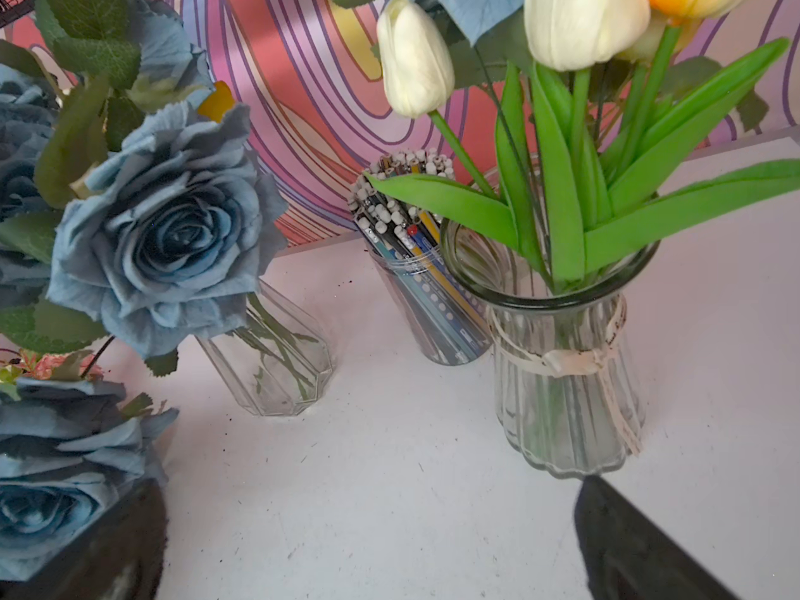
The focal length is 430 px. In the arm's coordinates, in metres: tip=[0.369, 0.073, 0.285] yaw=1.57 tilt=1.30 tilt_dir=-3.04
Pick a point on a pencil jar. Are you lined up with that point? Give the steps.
Pencil jar: at (442, 314)
Spot straight below the gripper: below the image
Gap right in the image ≈ -0.012 m
Gap up in the image ≈ 0.204 m
Image right, in the arm's axes = (cos(yaw), sin(yaw)) = (cos(1.57), sin(1.57)) = (0.001, 1.000)
Image up, in the arm's axes = (-sin(yaw), cos(yaw)) = (-1.000, 0.001)
Move = gap right × image right + gap up × image up = -0.012 × (0.001, 1.000) + 0.204 × (-1.000, 0.001) = (-0.204, -0.012) m
Goal = tip + move = (0.369, 0.073) + (-0.204, -0.012) = (0.165, 0.061) m
Length of the move = √((-0.204)² + (-0.012)²) = 0.204 m
Lined up (within 0.02 m)? 0.204 ≥ 0.02, so no
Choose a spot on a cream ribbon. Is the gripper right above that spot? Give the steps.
Cream ribbon: at (556, 362)
Spot straight below the gripper: below the image
Gap right in the image ≈ 0.058 m
Gap up in the image ≈ 0.094 m
Image right, in the arm's axes = (cos(yaw), sin(yaw)) = (cos(1.57), sin(1.57)) = (0.001, 1.000)
Image up, in the arm's axes = (-sin(yaw), cos(yaw)) = (-1.000, 0.001)
Move = gap right × image right + gap up × image up = 0.058 × (0.001, 1.000) + 0.094 × (-1.000, 0.001) = (-0.094, 0.058) m
Goal = tip + move = (0.369, 0.073) + (-0.094, 0.058) = (0.275, 0.131) m
Length of the move = √((-0.094)² + 0.058²) = 0.110 m
Lined up (within 0.02 m)? 0.110 ≥ 0.02, so no
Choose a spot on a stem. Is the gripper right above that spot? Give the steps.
Stem: at (485, 188)
Spot straight below the gripper: below the image
Gap right in the image ≈ 0.043 m
Gap up in the image ≈ 0.147 m
Image right, in the arm's axes = (cos(yaw), sin(yaw)) = (cos(1.57), sin(1.57)) = (0.001, 1.000)
Image up, in the arm's axes = (-sin(yaw), cos(yaw)) = (-1.000, 0.001)
Move = gap right × image right + gap up × image up = 0.043 × (0.001, 1.000) + 0.147 × (-1.000, 0.001) = (-0.147, 0.043) m
Goal = tip + move = (0.369, 0.073) + (-0.147, 0.043) = (0.222, 0.116) m
Length of the move = √((-0.147)² + 0.043²) = 0.153 m
Lined up (within 0.02 m)? 0.153 ≥ 0.02, so no
